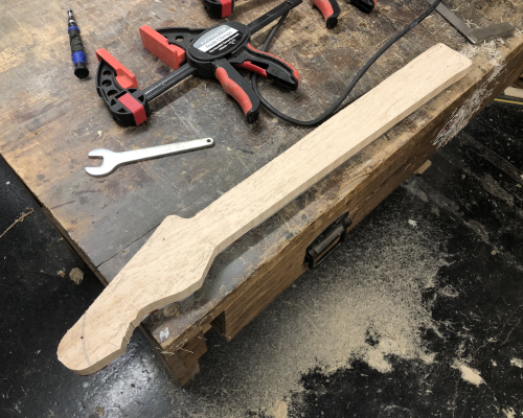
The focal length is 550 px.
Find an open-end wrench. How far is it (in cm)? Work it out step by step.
Location: (142, 155)
Edge pixels: (86, 167), (213, 140)
Apparent size = sqrt((213 - 86)^2 + (167 - 140)^2) = 130 px
Actual size ≈ 17.5 cm
Depth = focal length * actual size / apparent size = 550 * 17.5 / 130 = 74.0 cm
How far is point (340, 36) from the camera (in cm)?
88.1
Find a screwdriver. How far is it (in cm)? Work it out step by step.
Location: (76, 48)
Edge pixels: (69, 6), (83, 77)
Apparent size = sqrt((83 - 69)^2 + (77 - 6)^2) = 72 px
Actual size ≈ 10.5 cm
Depth = focal length * actual size / apparent size = 550 * 10.5 / 72 = 80.2 cm
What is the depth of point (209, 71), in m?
0.81
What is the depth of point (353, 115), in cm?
74.8
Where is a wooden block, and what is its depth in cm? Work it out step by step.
Location: (246, 210)
Edge pixels: (61, 354), (456, 53)
Apparent size = sqrt((456 - 61)^2 + (354 - 53)^2) = 497 px
Actual size ≈ 60.0 cm
Depth = focal length * actual size / apparent size = 550 * 60.0 / 497 = 66.4 cm
